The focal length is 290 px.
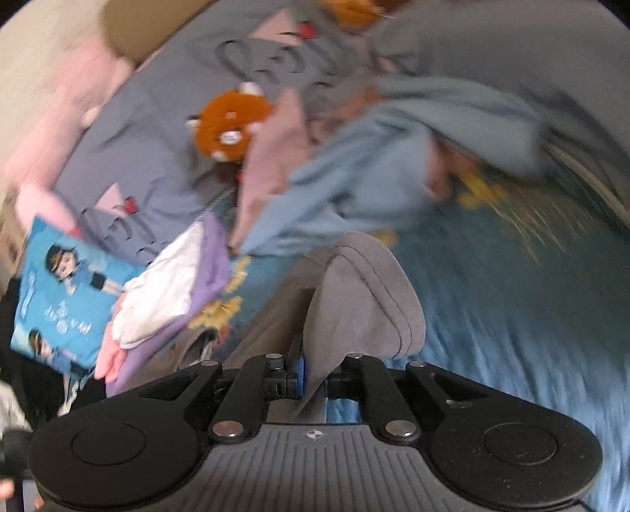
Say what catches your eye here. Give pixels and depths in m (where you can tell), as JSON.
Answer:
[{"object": "grey-blue pillow", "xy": [130, 158], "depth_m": 0.567}, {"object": "light blue garment", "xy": [355, 186]}, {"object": "blue printed cushion", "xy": [67, 292], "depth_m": 0.543}]

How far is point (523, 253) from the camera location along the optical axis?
7.07 inches

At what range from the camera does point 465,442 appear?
49 millimetres

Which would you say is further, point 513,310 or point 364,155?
point 364,155

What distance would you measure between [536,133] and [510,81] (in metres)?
0.079

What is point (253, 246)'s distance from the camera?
0.375 m

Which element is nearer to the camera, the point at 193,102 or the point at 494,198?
the point at 494,198

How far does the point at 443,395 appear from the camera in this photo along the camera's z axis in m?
0.068

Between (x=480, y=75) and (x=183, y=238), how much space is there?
21.38 inches

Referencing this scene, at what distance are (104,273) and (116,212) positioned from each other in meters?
0.163

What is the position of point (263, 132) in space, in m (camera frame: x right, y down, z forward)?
(-0.087, -0.230, 0.432)

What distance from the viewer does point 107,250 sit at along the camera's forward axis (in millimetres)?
682

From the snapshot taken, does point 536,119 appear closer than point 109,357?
Yes

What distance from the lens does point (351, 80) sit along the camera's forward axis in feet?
1.624

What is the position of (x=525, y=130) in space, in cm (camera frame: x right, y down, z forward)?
(16.9, -11.6, 17.2)

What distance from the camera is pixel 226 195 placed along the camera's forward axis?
0.614 metres

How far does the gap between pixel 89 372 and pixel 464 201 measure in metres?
0.871

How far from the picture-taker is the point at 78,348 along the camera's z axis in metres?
0.546
